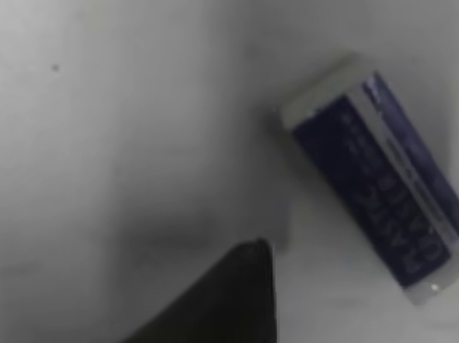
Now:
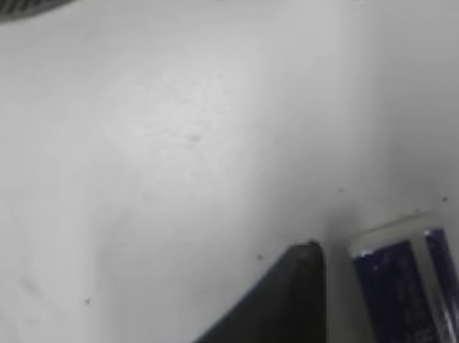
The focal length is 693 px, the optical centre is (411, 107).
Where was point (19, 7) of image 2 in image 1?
out of view
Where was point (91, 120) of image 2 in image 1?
out of view
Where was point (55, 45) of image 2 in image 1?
out of view
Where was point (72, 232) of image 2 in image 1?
out of view
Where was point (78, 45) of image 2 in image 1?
out of view
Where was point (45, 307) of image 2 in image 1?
out of view
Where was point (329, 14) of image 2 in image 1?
out of view
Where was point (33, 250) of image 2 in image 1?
out of view
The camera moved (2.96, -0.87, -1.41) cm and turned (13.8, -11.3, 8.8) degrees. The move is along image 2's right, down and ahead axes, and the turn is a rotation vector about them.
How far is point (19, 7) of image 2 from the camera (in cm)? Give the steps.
Match in image 1: out of view, so can't triangulate
Depth ≈ 13.0 cm
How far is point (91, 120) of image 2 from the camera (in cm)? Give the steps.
Match in image 1: out of view, so can't triangulate
Depth ≈ 14.0 cm
